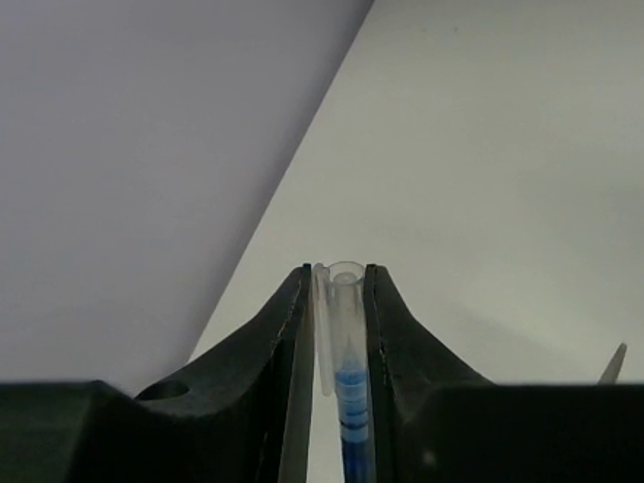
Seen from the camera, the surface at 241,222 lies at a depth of 72.1cm.
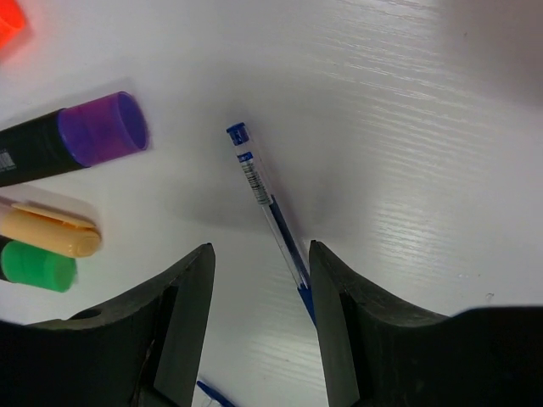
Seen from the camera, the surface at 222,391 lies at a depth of 22.3cm.
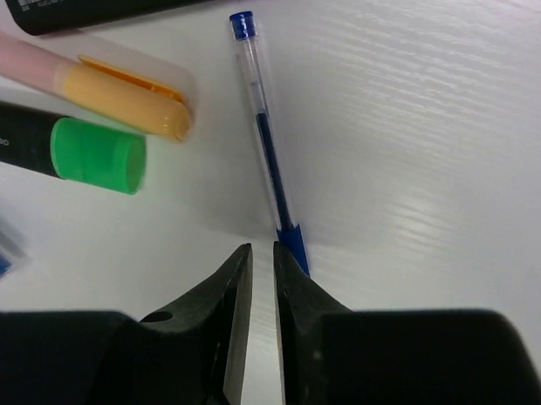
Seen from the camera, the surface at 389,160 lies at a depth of 13.7cm.
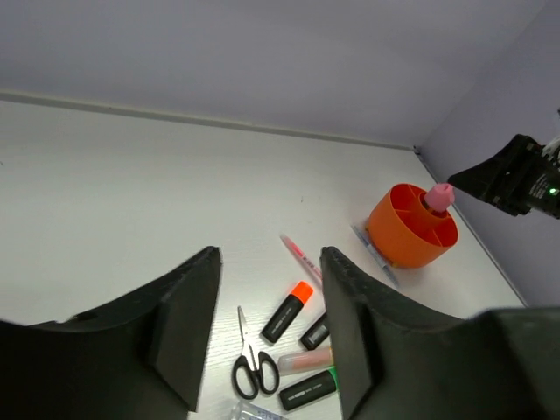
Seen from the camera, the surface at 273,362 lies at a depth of 43.3cm.
